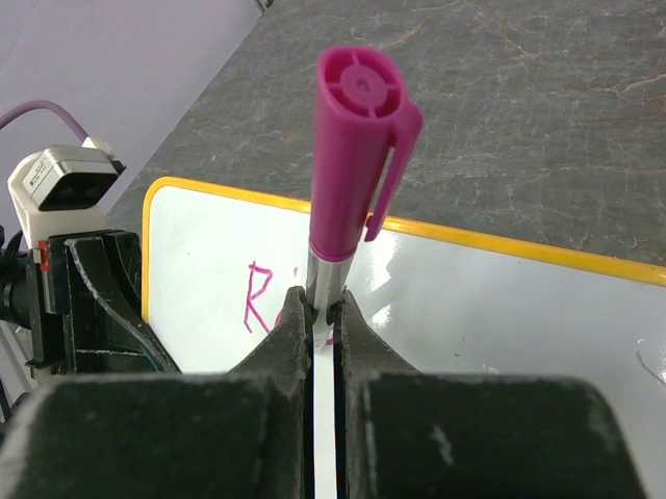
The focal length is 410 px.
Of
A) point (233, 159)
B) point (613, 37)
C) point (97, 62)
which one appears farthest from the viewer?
point (97, 62)

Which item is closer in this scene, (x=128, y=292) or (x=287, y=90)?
(x=128, y=292)

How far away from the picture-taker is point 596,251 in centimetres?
30.4

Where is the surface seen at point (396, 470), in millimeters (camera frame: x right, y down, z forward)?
(5, 17, 31)

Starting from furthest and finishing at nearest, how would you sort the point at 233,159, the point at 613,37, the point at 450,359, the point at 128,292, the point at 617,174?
1. the point at 233,159
2. the point at 613,37
3. the point at 617,174
4. the point at 128,292
5. the point at 450,359

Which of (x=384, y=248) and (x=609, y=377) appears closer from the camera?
(x=609, y=377)

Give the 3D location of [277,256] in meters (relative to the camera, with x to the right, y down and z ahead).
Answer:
(-0.028, 0.003, 0.211)

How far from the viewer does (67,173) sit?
9.80 inches

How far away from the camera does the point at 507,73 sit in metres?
0.419

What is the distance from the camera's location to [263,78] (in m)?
0.624

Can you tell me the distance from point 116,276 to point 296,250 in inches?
6.20

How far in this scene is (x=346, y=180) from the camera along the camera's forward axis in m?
0.062

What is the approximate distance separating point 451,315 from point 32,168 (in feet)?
0.871

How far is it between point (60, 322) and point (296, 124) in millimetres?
367

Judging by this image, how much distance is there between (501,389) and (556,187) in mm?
359

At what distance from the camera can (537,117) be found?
379 millimetres

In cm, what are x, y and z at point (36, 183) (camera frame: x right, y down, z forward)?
(-18.7, -4.2, 25.5)

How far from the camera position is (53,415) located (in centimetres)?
3.3

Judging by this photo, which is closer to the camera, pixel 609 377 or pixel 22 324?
pixel 609 377

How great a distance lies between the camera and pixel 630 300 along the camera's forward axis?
5.26 inches

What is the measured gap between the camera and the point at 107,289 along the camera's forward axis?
271 millimetres

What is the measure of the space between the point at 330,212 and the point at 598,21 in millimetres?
474

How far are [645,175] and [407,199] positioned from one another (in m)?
0.192
